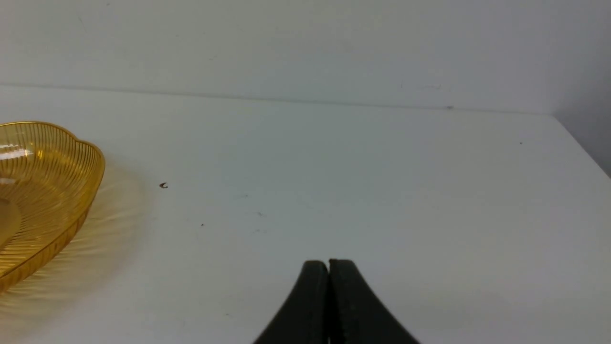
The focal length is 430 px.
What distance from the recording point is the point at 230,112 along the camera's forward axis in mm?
545

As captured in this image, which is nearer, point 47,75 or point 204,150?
point 204,150

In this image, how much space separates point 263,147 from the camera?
0.47 meters

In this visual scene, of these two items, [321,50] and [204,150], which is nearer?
[204,150]

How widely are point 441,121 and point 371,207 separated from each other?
0.22 meters

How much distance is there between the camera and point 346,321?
0.08m

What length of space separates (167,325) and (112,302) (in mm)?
44

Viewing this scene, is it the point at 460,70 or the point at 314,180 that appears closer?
the point at 314,180

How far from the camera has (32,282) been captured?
0.30 metres

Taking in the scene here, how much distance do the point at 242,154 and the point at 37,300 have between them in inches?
9.08

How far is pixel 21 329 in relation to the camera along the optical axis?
0.27 metres

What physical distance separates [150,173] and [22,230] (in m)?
0.12

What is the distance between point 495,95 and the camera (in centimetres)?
58.7

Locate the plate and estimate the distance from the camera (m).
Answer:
(52, 190), 0.382 m

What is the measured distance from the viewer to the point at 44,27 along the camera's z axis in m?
0.55

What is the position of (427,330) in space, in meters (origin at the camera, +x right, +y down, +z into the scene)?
(0.076, 0.101, 0.291)

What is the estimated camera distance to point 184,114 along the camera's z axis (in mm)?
530

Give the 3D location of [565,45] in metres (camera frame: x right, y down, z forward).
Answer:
(0.314, -0.168, 0.544)
